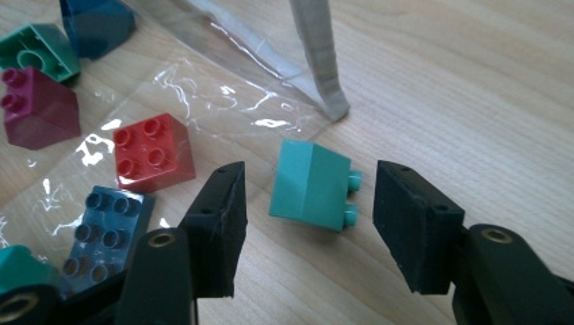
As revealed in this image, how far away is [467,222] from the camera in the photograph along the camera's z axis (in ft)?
0.42

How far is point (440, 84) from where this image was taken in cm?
14.9

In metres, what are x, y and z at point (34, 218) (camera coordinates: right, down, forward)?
(-0.142, 0.031, 0.165)

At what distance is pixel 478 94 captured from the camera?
14.4cm

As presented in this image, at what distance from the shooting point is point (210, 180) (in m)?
0.09

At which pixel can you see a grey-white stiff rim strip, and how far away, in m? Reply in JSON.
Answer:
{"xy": [318, 61], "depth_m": 0.110}

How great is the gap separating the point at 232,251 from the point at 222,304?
0.07m

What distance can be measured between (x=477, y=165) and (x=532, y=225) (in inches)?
1.28

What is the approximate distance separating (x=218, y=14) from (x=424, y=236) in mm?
172

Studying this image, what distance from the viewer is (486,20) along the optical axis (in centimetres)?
15.5

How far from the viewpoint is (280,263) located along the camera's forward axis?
137mm

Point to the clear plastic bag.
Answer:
[224,102]

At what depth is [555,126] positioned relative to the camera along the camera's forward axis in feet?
0.44

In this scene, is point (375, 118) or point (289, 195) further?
point (375, 118)

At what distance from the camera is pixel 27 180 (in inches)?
6.81

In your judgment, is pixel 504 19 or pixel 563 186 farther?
pixel 504 19

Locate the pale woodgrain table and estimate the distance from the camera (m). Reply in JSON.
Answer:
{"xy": [475, 88], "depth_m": 0.145}

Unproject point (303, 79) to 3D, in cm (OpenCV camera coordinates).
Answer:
(1.0, -4.5, 15.8)

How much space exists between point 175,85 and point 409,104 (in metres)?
0.13
